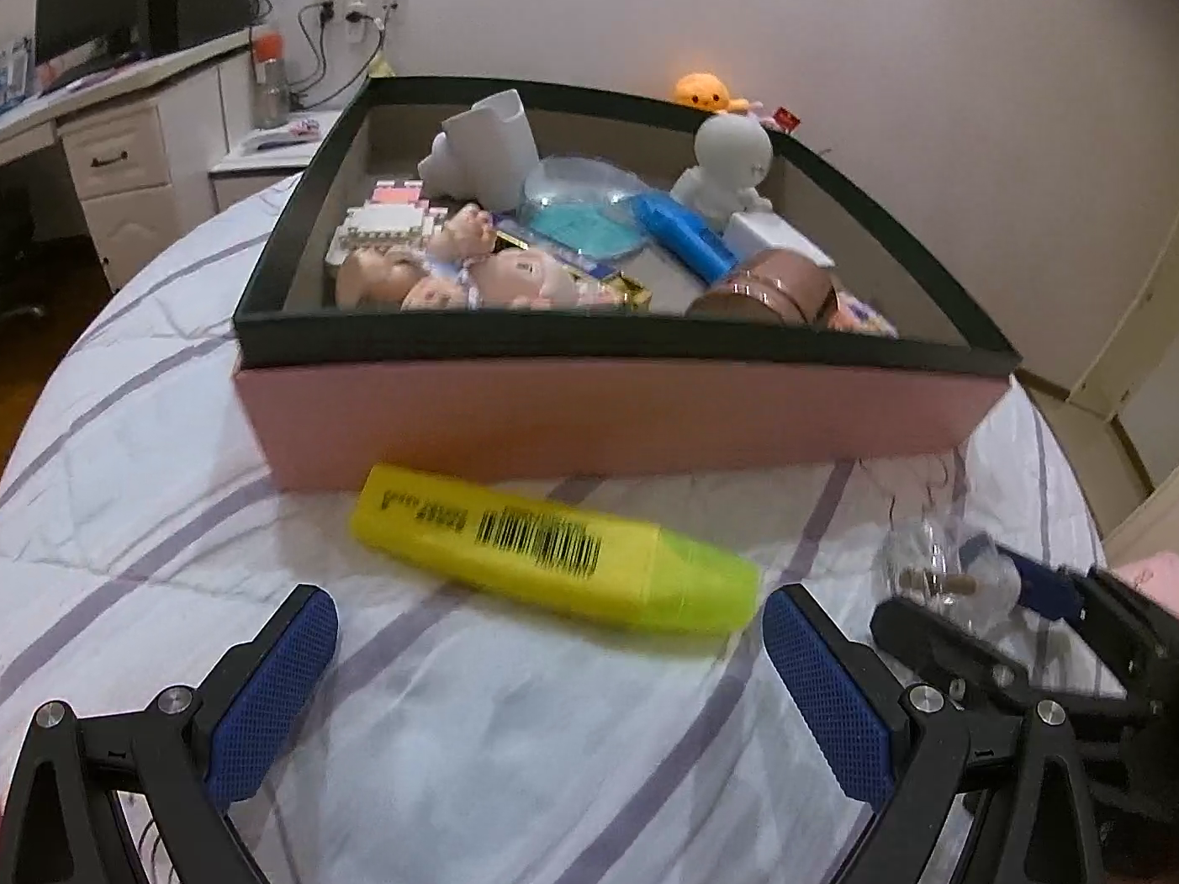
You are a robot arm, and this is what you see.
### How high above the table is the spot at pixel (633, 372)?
Approx. 1.6 in.

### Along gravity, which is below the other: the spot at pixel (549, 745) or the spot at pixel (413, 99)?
The spot at pixel (549, 745).

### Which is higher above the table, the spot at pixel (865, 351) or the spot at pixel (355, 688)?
The spot at pixel (865, 351).

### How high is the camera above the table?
Approx. 4.6 in.

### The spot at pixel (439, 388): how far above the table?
Approx. 1.4 in.

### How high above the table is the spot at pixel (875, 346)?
Approx. 2.1 in.

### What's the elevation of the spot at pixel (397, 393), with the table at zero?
Approx. 1.3 in.

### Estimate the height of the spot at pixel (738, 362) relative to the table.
Approx. 1.8 in.

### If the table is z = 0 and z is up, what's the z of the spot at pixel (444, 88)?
Approx. 2.0 in.

